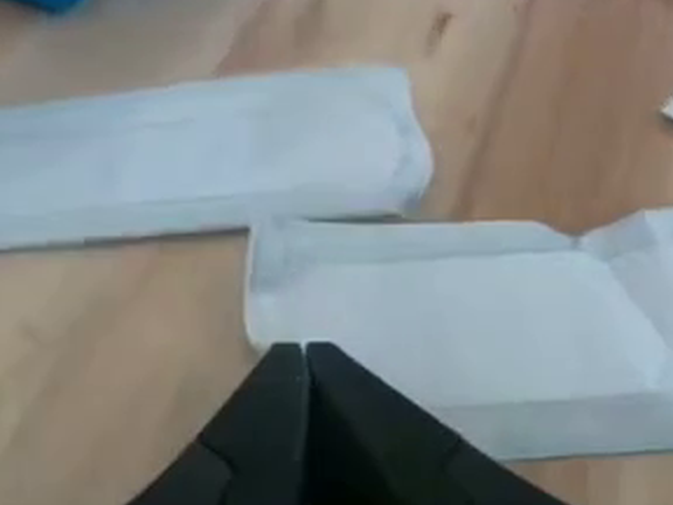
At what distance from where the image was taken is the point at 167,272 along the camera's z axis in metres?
0.125

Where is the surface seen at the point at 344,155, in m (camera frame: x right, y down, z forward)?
(0.001, -0.018, 0.143)

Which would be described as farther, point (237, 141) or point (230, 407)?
point (237, 141)

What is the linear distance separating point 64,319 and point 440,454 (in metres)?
0.070

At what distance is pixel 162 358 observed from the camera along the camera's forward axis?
4.57 inches

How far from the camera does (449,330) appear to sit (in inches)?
4.86

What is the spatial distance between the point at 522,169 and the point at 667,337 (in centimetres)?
3.9

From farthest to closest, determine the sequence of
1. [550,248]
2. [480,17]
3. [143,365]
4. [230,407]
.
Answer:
[480,17] > [550,248] > [143,365] > [230,407]

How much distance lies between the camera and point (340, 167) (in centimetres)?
14.1

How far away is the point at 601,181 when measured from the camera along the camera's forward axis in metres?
0.147

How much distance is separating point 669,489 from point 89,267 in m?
0.094

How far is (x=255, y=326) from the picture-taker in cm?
11.9

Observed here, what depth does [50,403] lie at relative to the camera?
10.9cm

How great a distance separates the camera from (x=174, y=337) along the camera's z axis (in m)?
0.118

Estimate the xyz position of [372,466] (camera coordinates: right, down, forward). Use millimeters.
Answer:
(3, 20, 72)

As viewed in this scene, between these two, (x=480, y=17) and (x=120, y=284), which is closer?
(x=120, y=284)

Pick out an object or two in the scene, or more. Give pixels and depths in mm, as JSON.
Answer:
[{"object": "plain white packet", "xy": [538, 326], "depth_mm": 127}]
